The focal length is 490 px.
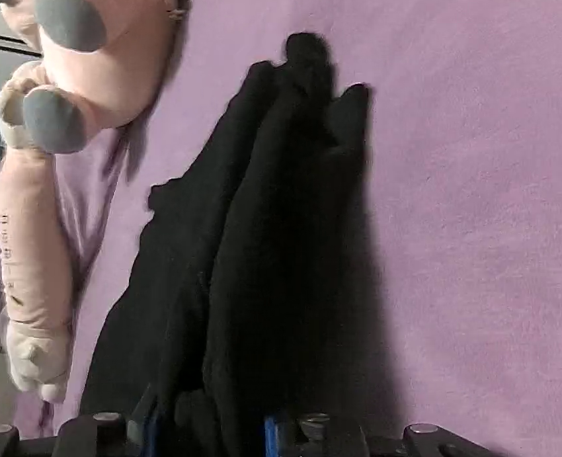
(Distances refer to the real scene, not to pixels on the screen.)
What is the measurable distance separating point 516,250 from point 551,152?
2.8cm

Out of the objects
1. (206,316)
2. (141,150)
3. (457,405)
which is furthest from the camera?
(141,150)

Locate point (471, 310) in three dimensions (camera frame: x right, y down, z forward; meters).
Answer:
(0.055, 0.022, 0.133)

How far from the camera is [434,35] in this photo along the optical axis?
0.170 m

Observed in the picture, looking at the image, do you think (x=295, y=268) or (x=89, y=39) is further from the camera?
(x=89, y=39)

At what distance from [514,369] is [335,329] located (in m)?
0.069

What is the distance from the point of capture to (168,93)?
1.825 ft

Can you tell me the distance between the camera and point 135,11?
0.514 metres

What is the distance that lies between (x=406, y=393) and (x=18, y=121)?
784 mm

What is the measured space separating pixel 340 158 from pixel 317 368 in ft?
0.255

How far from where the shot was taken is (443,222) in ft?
0.497

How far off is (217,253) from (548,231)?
0.108 m

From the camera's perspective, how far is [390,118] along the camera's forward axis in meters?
0.186

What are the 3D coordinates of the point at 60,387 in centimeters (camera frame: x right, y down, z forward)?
(-43.9, 31.6, 88.1)

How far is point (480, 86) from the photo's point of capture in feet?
0.480

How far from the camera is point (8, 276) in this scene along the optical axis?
0.816 meters

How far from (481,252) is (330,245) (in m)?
0.058

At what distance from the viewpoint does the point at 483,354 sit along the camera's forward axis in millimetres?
126

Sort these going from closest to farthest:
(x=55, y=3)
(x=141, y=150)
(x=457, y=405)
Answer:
(x=457, y=405), (x=55, y=3), (x=141, y=150)

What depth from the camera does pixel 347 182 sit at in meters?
0.182

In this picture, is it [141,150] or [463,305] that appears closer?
[463,305]

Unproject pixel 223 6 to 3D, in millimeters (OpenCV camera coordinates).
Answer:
(-47, -206, 422)

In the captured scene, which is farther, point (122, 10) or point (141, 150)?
point (141, 150)
